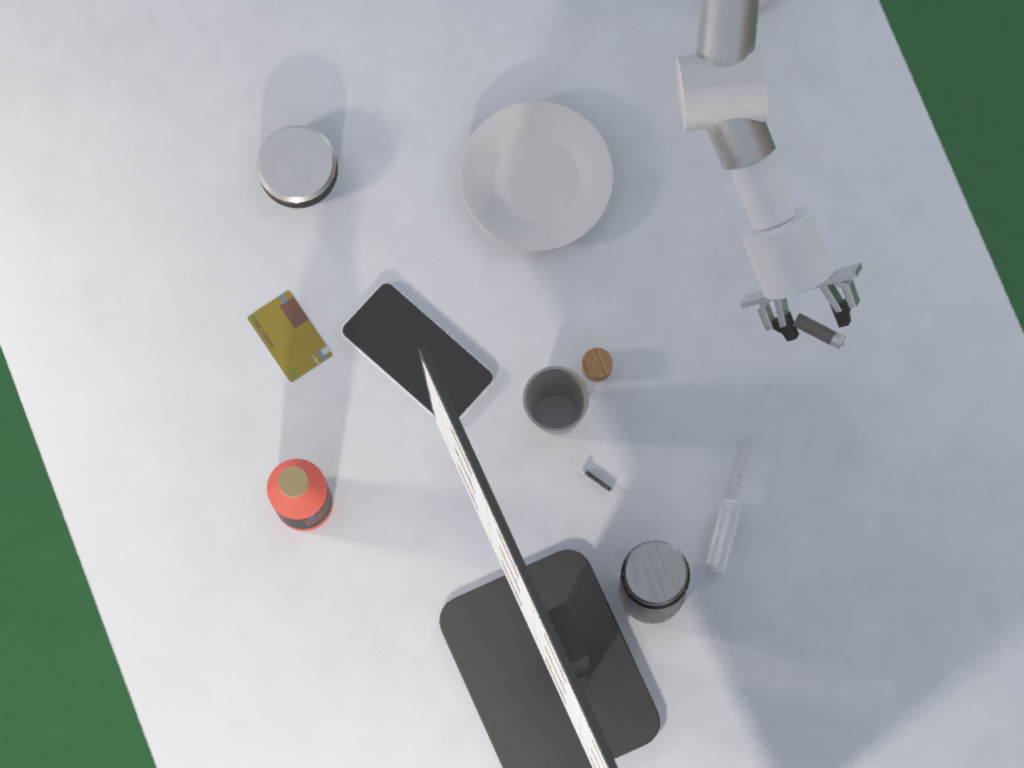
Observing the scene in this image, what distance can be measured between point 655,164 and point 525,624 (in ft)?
1.686

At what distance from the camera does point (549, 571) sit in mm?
3276

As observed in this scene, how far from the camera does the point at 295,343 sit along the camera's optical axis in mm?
3336

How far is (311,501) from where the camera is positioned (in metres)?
3.193

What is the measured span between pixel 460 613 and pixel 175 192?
54.8 centimetres

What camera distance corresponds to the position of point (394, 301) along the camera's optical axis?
333.6 cm

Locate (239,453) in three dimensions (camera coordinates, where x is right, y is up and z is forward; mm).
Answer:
(-287, -73, 3316)

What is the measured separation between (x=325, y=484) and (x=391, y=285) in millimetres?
253

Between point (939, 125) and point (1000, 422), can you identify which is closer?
point (1000, 422)

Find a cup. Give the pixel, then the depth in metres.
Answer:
(556, 400), 3.317 metres

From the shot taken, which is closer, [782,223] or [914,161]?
[782,223]

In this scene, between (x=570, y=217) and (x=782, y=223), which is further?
(x=570, y=217)

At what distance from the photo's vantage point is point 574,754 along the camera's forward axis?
3.240 metres

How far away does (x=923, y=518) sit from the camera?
3.290 metres

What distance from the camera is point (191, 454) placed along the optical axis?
3.316 meters

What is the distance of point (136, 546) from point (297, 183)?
1.373ft

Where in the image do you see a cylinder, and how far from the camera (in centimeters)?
[597, 364], 330.4 centimeters

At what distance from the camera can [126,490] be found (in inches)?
130.32

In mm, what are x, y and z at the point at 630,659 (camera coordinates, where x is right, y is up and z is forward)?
(123, -285, 3257)
